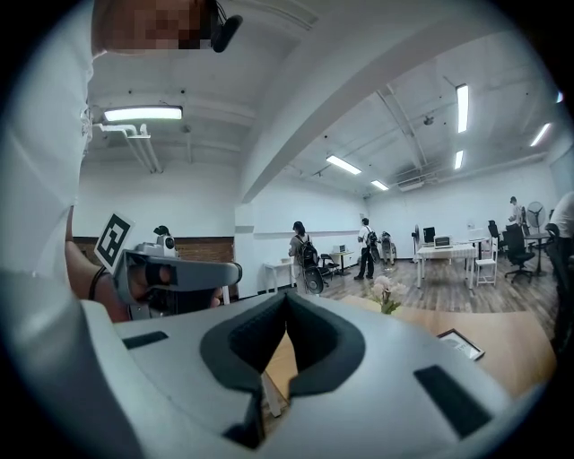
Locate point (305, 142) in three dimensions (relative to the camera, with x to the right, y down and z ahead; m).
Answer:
(0.172, -0.805, 1.147)

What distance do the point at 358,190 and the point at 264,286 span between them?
16.293 ft

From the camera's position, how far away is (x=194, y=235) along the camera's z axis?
2367 millimetres

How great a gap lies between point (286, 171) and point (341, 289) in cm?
330.5

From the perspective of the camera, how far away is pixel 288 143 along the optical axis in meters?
1.164

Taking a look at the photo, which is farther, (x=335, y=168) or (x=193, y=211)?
(x=335, y=168)

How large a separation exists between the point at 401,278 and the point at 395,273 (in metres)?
0.476

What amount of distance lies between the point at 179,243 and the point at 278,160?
242.7cm

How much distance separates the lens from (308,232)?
12.592ft

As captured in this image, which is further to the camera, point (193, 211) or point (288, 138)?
point (193, 211)

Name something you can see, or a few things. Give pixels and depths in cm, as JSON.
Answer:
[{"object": "flowers", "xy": [386, 288], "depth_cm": 39.7}]

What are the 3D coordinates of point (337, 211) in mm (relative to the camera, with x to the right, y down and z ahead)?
(1797, -581, 4629)

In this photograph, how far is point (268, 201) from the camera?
10.913 feet

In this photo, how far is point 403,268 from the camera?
3391 mm

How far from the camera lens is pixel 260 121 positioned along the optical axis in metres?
1.657

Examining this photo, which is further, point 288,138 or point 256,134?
point 256,134

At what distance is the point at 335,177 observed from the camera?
4.251 m

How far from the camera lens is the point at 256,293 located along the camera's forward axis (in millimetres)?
2739
